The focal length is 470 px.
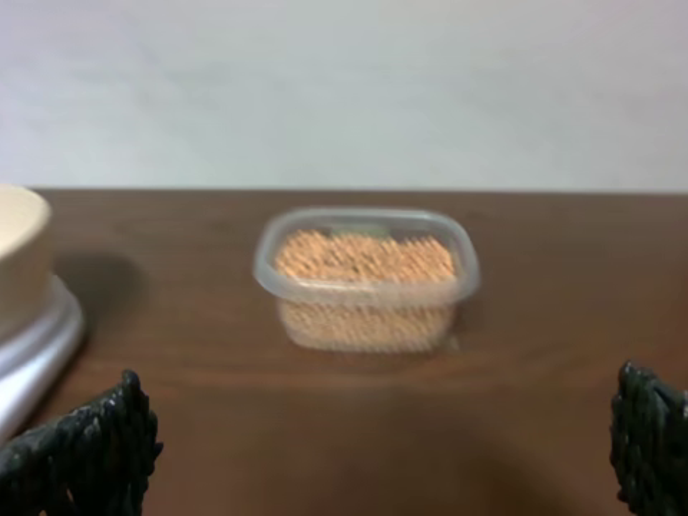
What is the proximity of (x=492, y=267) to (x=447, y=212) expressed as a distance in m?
0.127

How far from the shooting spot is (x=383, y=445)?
28.0 cm

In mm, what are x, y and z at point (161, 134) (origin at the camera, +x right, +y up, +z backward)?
(-221, 151, -579)

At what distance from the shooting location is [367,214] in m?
0.392

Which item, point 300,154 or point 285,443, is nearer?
point 285,443

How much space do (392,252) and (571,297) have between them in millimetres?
169

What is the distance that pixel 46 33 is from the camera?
523 mm

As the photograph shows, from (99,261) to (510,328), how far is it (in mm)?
393

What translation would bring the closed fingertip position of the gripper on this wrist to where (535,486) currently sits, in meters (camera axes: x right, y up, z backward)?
(0.101, -0.093, -0.158)

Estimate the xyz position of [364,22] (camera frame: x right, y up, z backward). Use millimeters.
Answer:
(24, 264, -518)

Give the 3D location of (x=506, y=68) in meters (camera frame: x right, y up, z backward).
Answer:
(0.195, 0.227, -0.541)

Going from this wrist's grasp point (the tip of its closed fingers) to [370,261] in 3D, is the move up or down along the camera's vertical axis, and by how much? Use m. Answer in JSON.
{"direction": "up", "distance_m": 0.032}

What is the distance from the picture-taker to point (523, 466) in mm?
263

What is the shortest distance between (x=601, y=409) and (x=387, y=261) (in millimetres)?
180

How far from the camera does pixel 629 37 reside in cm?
52.6

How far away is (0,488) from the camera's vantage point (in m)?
0.066

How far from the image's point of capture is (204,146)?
587 mm

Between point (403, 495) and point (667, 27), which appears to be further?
point (667, 27)

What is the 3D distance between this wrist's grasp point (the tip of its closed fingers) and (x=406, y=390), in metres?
0.231

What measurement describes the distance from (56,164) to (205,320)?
1.188 ft

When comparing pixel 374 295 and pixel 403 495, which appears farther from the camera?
pixel 374 295

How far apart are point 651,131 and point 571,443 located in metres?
0.493

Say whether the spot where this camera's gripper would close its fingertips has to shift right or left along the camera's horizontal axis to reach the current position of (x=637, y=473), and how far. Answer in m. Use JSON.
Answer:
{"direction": "right", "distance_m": 0.046}

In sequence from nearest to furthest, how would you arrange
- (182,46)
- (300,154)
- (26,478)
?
1. (26,478)
2. (182,46)
3. (300,154)

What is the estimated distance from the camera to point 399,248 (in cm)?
38.0

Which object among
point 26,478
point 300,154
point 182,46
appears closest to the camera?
point 26,478

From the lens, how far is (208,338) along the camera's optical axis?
36.8 centimetres
